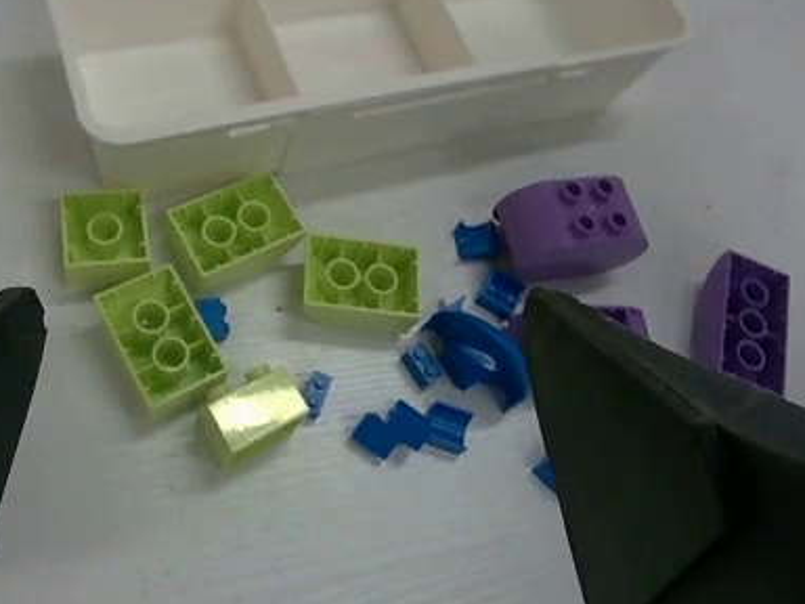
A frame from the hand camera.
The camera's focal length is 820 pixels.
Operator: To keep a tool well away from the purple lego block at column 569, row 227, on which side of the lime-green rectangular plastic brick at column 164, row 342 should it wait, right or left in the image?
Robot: left
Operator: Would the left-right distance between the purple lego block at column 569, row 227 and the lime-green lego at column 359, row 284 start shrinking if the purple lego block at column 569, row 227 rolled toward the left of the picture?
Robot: yes
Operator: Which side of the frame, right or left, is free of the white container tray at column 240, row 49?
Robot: right
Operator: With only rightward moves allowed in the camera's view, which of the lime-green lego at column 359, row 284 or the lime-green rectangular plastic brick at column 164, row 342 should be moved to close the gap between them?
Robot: the lime-green rectangular plastic brick
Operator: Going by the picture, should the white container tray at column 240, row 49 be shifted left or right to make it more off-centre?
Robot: left
